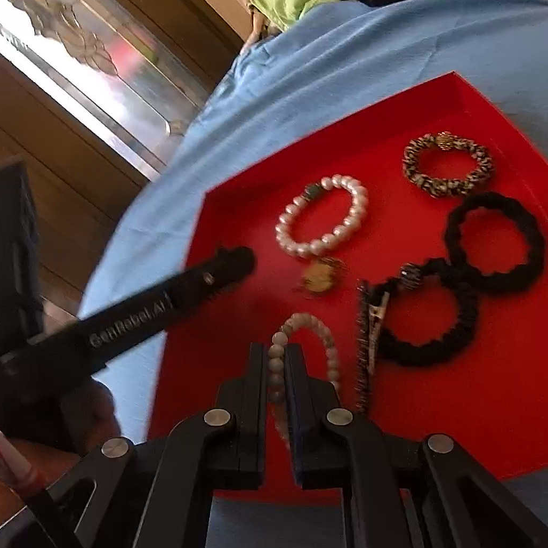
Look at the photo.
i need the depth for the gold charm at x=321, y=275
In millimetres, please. About 187mm from the camera.
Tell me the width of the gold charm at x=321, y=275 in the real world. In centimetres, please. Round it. Looks like 3cm.
